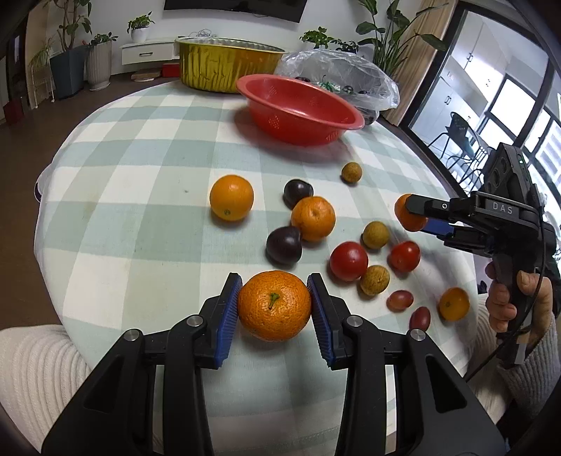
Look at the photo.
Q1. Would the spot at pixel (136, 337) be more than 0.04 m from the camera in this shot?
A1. yes

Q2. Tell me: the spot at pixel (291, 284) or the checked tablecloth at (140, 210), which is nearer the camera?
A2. spot at pixel (291, 284)

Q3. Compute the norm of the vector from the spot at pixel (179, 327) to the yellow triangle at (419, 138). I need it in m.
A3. can't see any yellow triangle

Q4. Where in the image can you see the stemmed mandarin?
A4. (275, 309)

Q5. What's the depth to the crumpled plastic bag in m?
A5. 0.424

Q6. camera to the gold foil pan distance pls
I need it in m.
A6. 0.302

